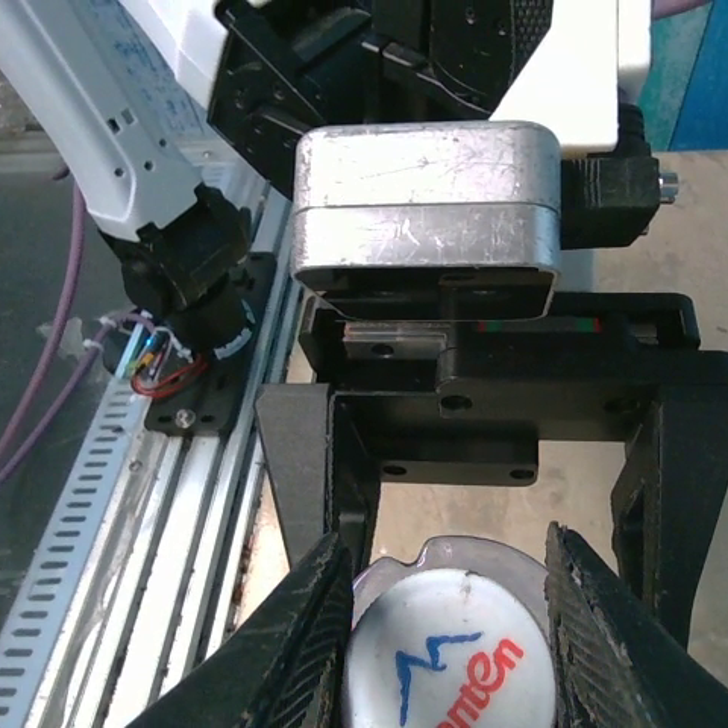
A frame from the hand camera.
Input: Estimate how far from the lens the white cap is. Give it in centimetres. No need to be exact.
Output: About 8 centimeters from the camera.
